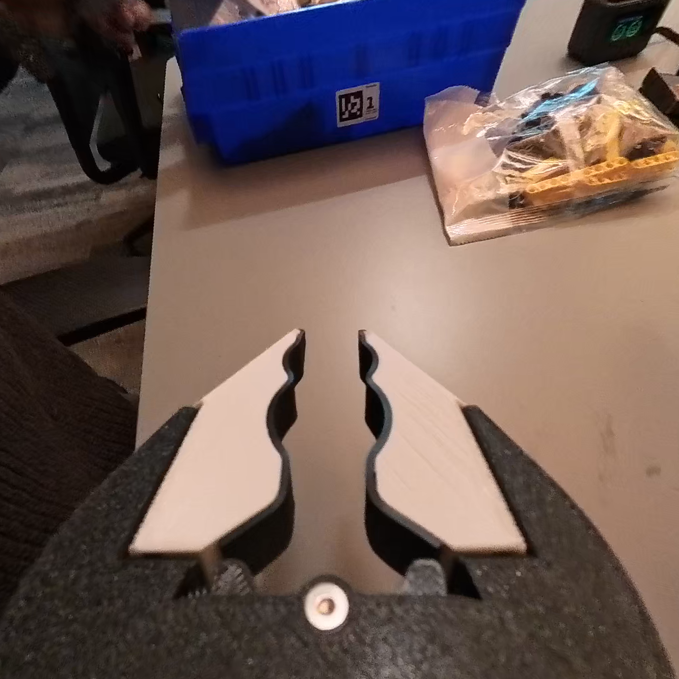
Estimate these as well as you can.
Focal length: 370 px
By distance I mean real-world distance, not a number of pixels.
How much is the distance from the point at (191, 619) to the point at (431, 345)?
0.207 meters
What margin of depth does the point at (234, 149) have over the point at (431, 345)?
0.115 meters
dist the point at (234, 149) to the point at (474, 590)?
0.379 meters
